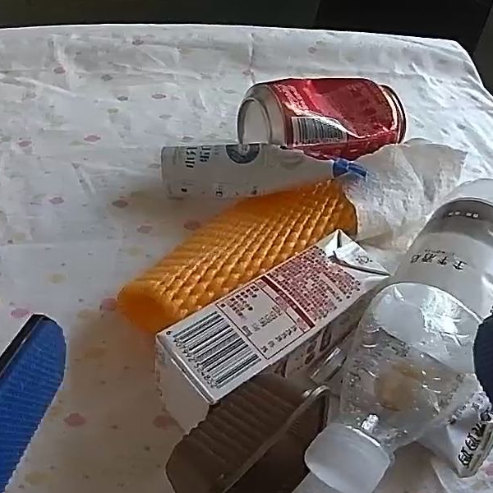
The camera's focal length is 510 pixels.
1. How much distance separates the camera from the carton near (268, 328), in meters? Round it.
Approx. 0.20m
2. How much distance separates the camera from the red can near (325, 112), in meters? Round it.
Approx. 0.33m
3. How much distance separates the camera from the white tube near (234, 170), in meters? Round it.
Approx. 0.30m
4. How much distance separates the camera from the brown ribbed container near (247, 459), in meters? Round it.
Approx. 0.15m
